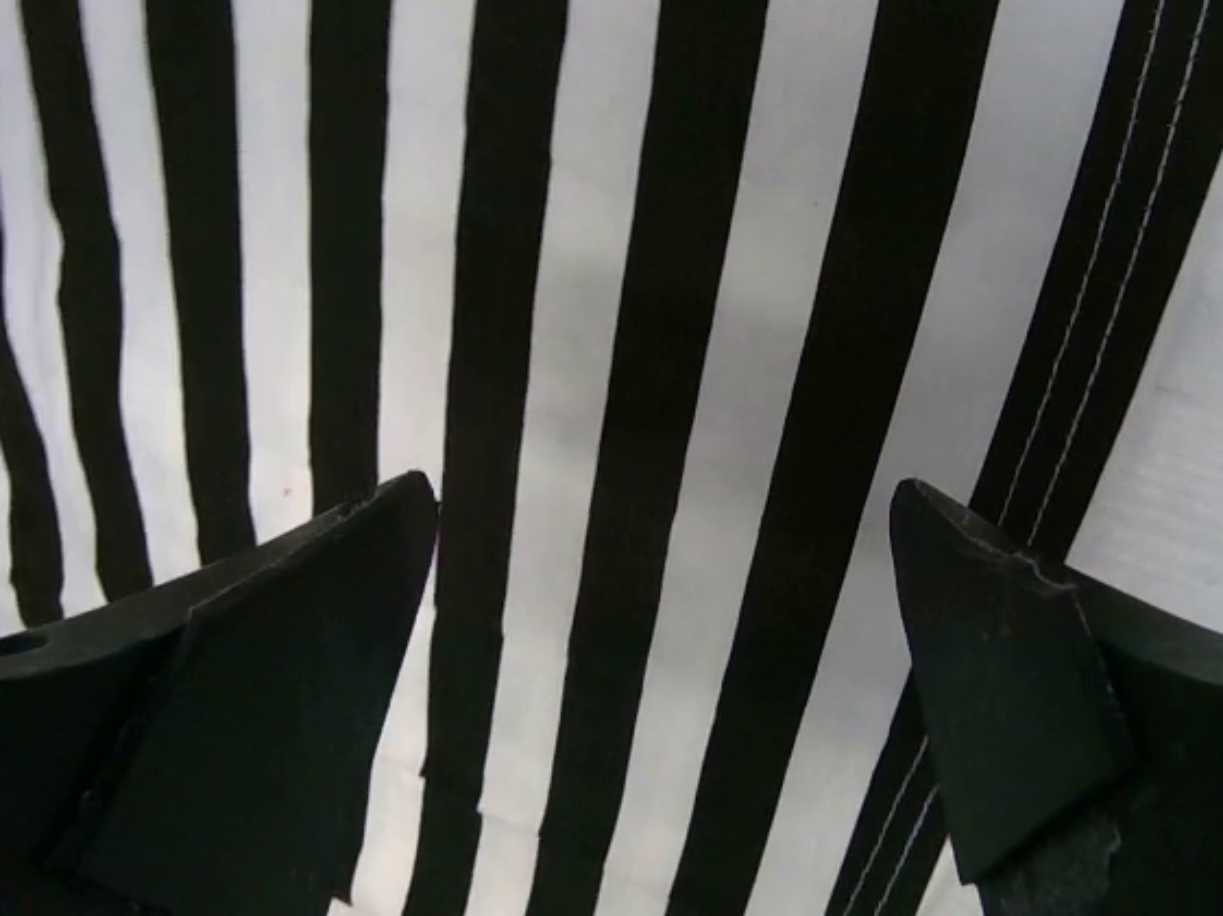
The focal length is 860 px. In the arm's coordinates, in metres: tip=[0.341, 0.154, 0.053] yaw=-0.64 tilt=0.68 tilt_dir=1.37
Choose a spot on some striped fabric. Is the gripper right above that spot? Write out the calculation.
Striped fabric: at (668, 208)
Where the gripper would land: (721, 439)
Gap right in the image ~ -0.011 m
Gap up in the image ~ 0.048 m
Image right, in the arm's axes = (cos(yaw), sin(yaw)) = (cos(-0.64), sin(-0.64)) = (0.802, -0.597)
Image up, in the arm's axes = (-sin(yaw), cos(yaw)) = (0.597, 0.802)
Move = gap right * image right + gap up * image up = -0.011 * (0.802, -0.597) + 0.048 * (0.597, 0.802) = (0.020, 0.045) m
Target = tip + move = (0.341, 0.154) + (0.020, 0.045) = (0.361, 0.199) m
Length of the move = sqrt(0.020**2 + 0.045**2) = 0.049 m
Lined up (within 0.02 m)? 0.049 >= 0.02, so no
